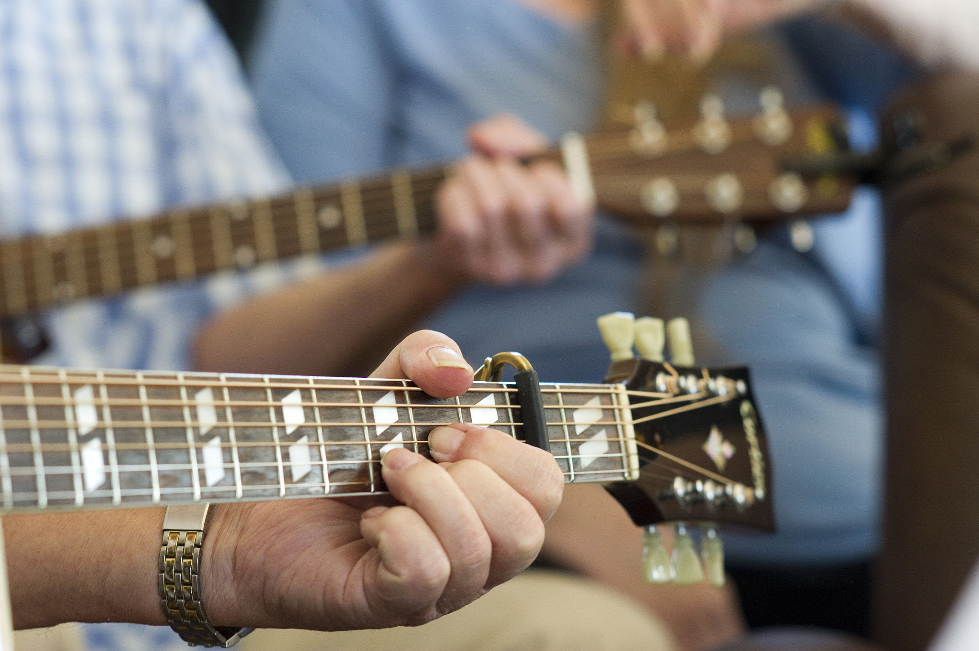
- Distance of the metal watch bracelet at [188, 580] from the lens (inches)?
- I'd estimate 18.2 in.
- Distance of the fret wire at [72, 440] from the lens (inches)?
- I'd estimate 16.0 in.
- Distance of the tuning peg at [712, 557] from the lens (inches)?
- I'd estimate 19.8 in.
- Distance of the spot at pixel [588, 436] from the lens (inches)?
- I'd estimate 19.0 in.
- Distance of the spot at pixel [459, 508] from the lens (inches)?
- I'd estimate 17.2 in.
